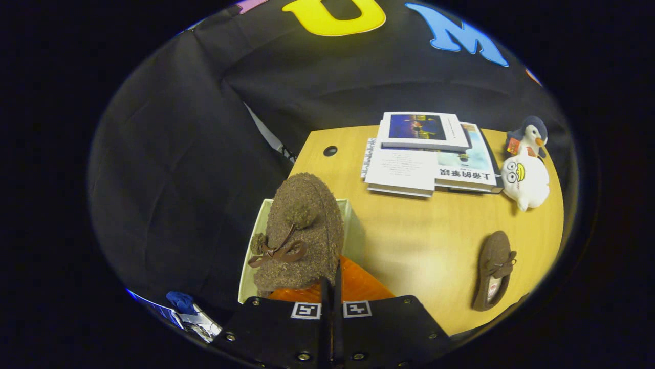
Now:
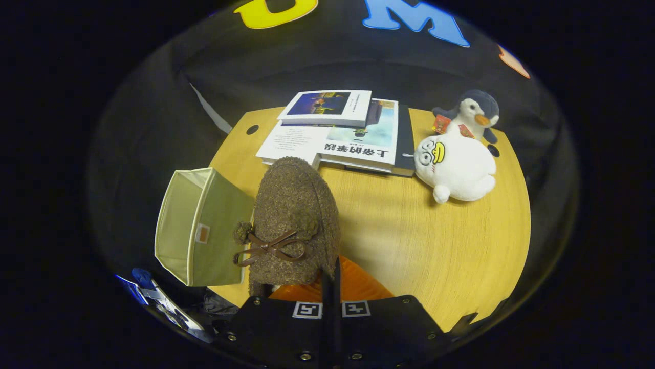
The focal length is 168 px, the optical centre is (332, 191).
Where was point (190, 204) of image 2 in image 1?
hidden
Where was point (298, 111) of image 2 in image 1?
[399, 135]
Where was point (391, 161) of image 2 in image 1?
[493, 182]
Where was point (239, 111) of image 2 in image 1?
[303, 129]
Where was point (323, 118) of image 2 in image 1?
[429, 143]
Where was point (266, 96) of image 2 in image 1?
[337, 113]
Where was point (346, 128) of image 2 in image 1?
[450, 153]
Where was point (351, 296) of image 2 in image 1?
on the gripper
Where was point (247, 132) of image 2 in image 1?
[325, 154]
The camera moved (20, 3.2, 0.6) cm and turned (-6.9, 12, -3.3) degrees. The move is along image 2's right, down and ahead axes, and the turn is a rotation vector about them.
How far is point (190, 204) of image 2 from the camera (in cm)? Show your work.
Same point in image 1: hidden, so can't triangulate
Estimated depth ≈ 36.1 cm
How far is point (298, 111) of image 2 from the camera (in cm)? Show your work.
Same point in image 1: (399, 135)
Lens distortion: too large to triangulate
Estimated depth ≈ 40.6 cm
